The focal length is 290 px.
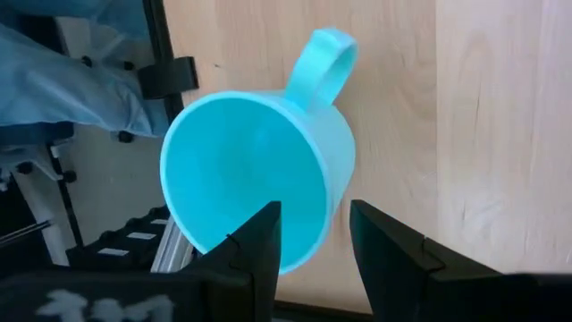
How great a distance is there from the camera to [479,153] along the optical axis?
16.6 centimetres

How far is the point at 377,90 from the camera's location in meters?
0.178

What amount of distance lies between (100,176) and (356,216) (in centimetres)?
168.5

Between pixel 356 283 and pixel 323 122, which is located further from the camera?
pixel 356 283

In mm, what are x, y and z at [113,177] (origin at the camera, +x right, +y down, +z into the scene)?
(-866, 75, 1434)

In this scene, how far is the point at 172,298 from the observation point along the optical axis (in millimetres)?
35

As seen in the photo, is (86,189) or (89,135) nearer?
(89,135)

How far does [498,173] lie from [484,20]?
0.085 m

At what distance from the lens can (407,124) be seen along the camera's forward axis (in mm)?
176

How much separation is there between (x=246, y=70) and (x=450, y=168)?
14.9cm

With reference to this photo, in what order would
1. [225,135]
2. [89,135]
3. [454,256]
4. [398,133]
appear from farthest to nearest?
[89,135] → [398,133] → [225,135] → [454,256]

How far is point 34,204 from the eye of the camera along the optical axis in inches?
63.03

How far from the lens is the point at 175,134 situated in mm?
131

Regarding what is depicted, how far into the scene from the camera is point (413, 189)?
7.29 inches

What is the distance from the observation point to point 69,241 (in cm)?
167.8

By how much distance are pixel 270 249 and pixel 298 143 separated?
109 mm

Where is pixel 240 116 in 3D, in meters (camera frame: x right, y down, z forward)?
(-0.025, -0.025, 0.158)

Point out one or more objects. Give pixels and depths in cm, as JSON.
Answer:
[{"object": "bright blue mug", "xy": [259, 170], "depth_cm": 17.7}, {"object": "handle", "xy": [323, 55], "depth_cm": 11.3}]
